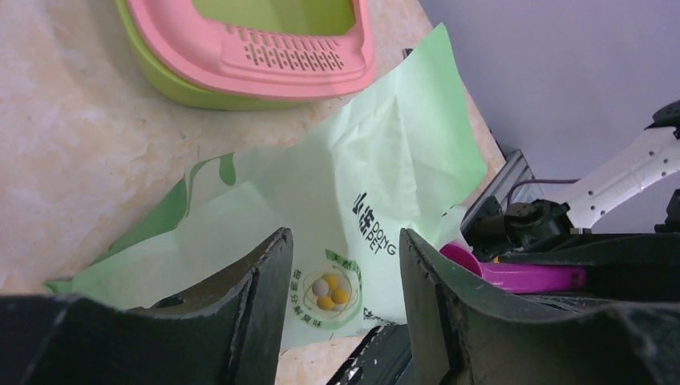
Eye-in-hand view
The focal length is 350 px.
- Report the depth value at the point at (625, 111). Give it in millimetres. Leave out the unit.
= 661
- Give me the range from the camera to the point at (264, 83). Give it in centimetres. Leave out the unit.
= 32.6
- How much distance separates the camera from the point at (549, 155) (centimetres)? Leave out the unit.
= 78.8
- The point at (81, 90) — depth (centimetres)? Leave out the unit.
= 31.4
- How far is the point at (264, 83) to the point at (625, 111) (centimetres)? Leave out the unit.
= 70.4
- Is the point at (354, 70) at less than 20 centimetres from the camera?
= no
